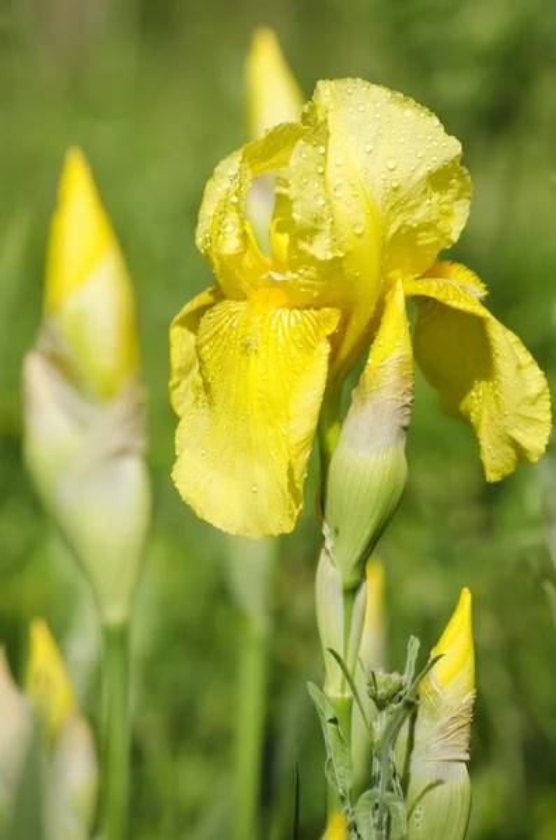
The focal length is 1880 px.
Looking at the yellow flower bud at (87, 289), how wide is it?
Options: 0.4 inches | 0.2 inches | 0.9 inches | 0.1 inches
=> 0.9 inches
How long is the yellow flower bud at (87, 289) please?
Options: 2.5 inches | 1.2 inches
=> 2.5 inches
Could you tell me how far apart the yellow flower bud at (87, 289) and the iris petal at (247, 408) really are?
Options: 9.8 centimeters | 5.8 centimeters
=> 9.8 centimeters
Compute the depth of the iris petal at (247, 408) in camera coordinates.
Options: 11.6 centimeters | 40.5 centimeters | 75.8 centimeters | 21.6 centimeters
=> 40.5 centimeters
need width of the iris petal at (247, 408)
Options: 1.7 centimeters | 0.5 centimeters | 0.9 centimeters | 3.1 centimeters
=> 3.1 centimeters
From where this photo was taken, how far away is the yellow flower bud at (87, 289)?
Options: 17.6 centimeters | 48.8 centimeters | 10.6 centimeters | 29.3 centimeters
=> 48.8 centimeters
